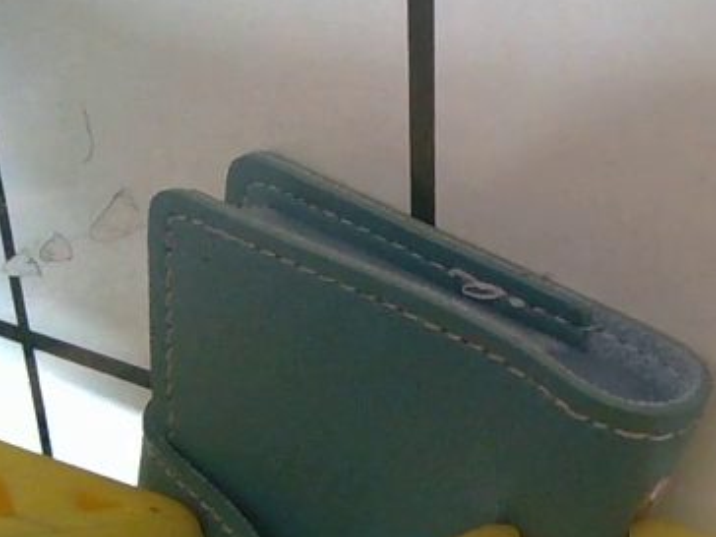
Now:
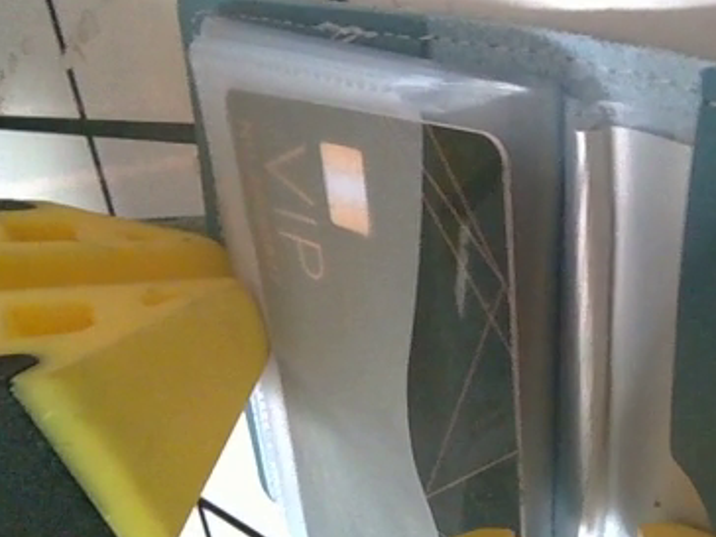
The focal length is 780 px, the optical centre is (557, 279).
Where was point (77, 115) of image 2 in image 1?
[16, 322]
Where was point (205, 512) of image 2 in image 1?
out of view
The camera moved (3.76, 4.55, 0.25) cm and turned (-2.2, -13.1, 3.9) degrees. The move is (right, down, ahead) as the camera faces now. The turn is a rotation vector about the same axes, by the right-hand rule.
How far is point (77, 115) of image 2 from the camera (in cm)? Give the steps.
Same point in image 1: (16, 322)
Lens distortion: too large to triangulate
Depth by eye ≈ 17.6 cm
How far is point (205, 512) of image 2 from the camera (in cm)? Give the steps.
Same point in image 1: out of view, so can't triangulate
Depth by eye ≈ 21.0 cm
